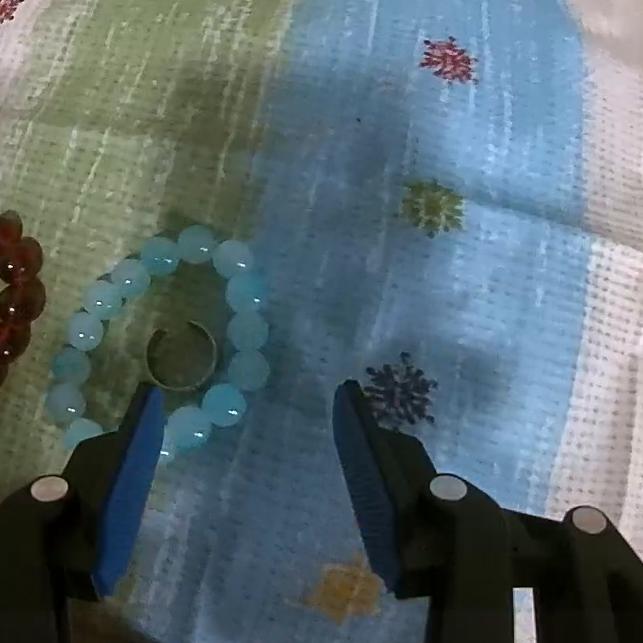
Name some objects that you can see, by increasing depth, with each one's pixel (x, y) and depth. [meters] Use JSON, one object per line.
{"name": "light blue bead bracelet", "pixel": [224, 404], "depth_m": 0.131}
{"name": "silver ring", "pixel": [209, 363], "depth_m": 0.136}

